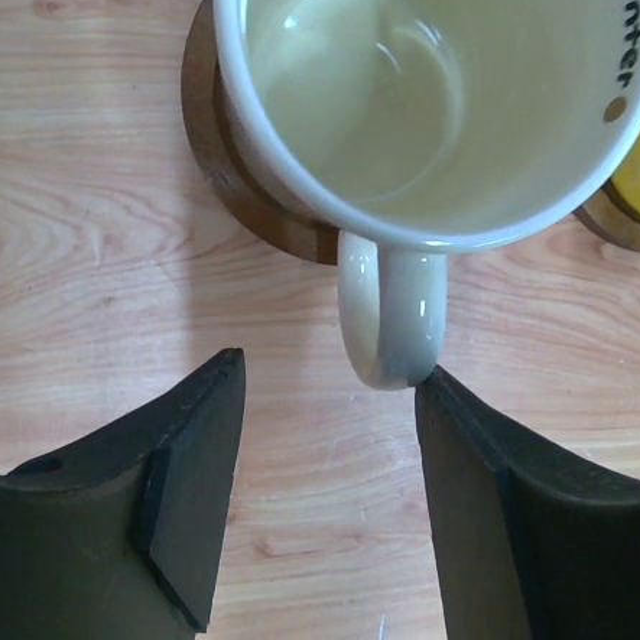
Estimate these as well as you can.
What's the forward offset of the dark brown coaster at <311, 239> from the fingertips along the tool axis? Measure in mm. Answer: 56 millimeters forward.
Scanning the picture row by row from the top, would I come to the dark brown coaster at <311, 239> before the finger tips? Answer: Yes.
